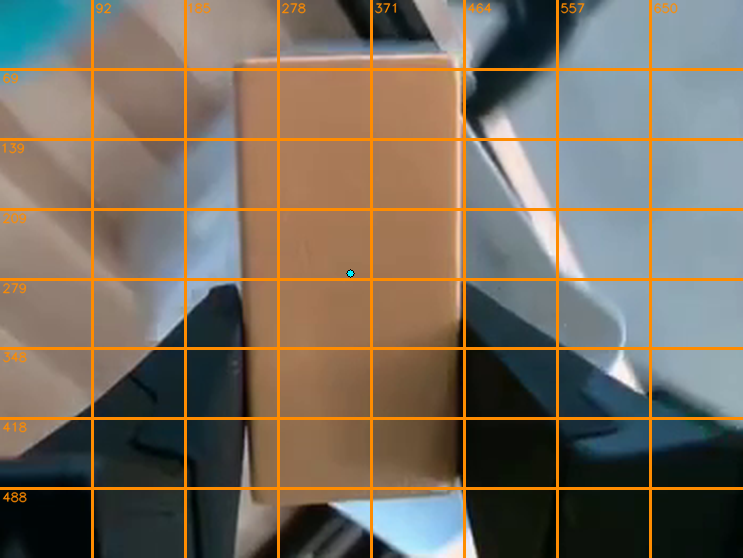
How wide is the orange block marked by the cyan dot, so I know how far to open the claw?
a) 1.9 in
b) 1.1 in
b) 1.1 in
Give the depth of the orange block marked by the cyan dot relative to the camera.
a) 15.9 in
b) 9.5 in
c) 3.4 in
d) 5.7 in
c) 3.4 in
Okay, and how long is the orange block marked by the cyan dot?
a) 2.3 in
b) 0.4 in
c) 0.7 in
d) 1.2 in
a) 2.3 in
